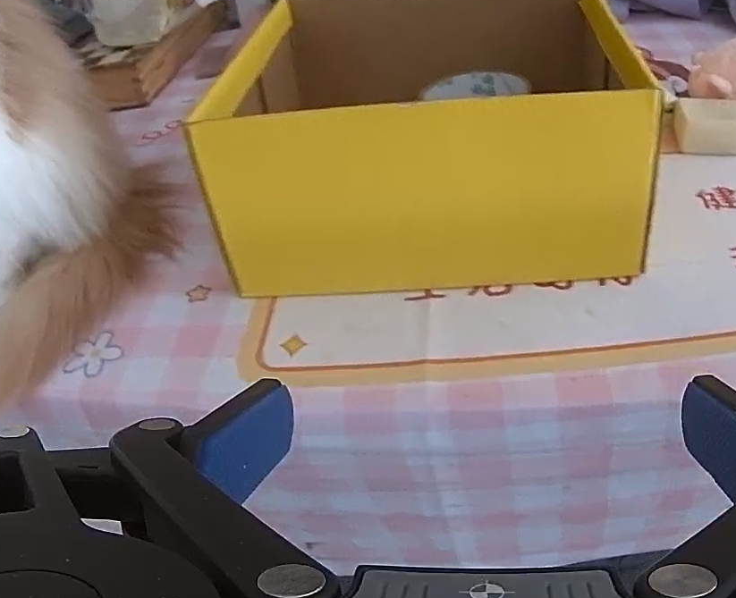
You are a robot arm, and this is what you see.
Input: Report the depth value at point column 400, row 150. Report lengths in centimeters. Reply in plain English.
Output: That's 32.2 cm.
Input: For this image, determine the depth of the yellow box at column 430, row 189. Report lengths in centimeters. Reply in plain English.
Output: Close to 33.5 cm.
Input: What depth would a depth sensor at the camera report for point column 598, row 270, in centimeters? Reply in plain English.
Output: It's 36.3 cm away.
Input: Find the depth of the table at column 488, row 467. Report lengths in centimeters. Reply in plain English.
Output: I'd estimate 33.6 cm.
